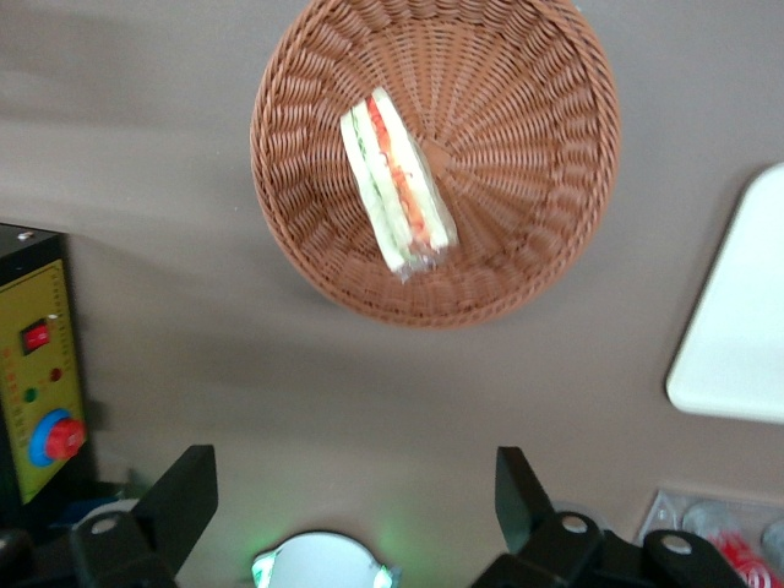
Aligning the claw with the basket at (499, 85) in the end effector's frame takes 10.0 cm right and 19.0 cm up.
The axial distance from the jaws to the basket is 26.4 cm.
